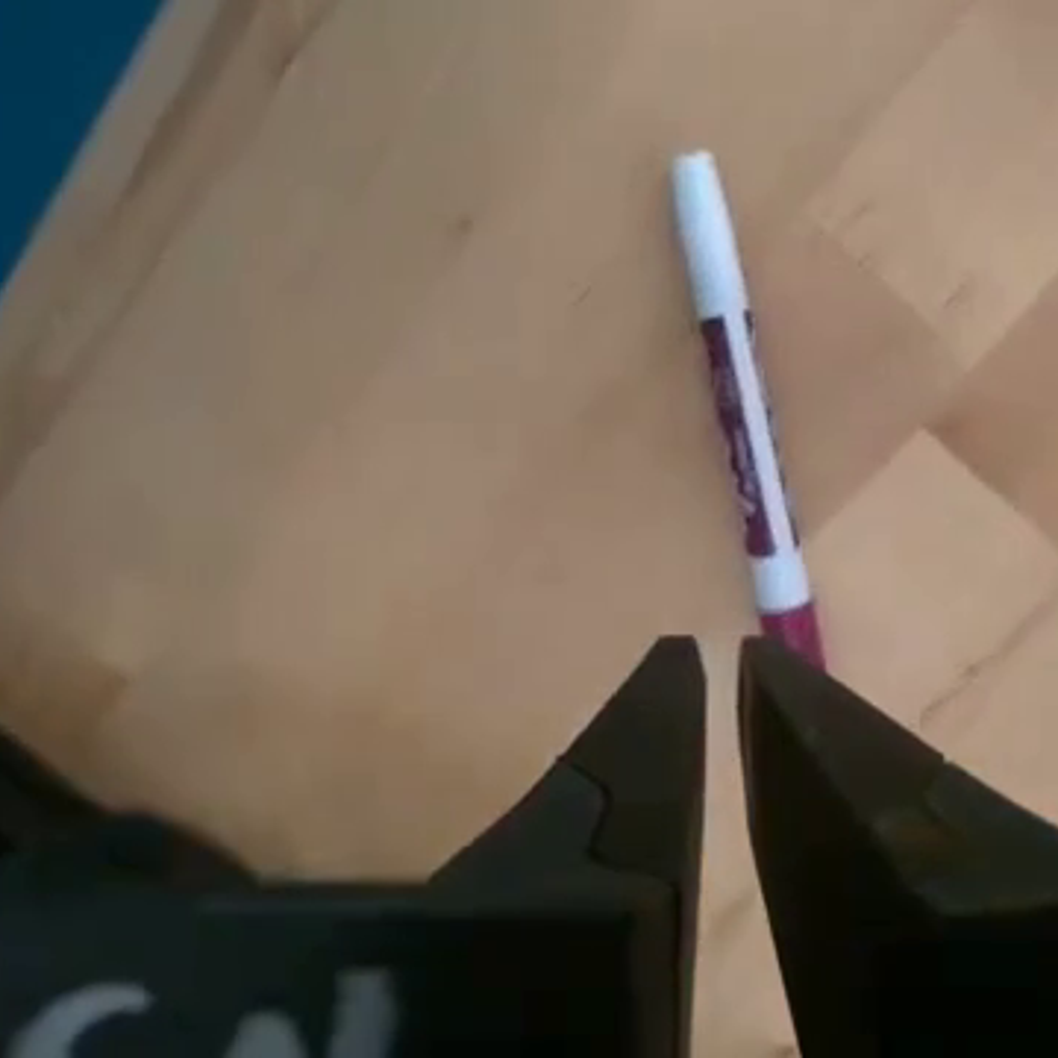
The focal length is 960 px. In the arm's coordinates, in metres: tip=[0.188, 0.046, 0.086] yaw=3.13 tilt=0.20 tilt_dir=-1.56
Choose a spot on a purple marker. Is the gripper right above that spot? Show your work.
Purple marker: at (739, 442)
Where the gripper would land: (671, 540)
Gap right in the image ≈ 0.014 m
Gap up in the image ≈ 0.022 m
Image right, in the arm's axes = (cos(yaw), sin(yaw)) = (cos(3.13), sin(3.13)) = (-1.000, 0.012)
Image up, in the arm's axes = (-sin(yaw), cos(yaw)) = (-0.012, -1.000)
Move = gap right × image right + gap up × image up = 0.014 × (-1.000, 0.012) + 0.022 × (-0.012, -1.000) = (-0.014, -0.022) m
New position = tip + move = (0.188, 0.046) + (-0.014, -0.022) = (0.174, 0.024) m
Distance to move = √((-0.014)² + (-0.022)²) = 0.026 m
Lined up (within 0.02 m)? 0.026 ≥ 0.02, so no
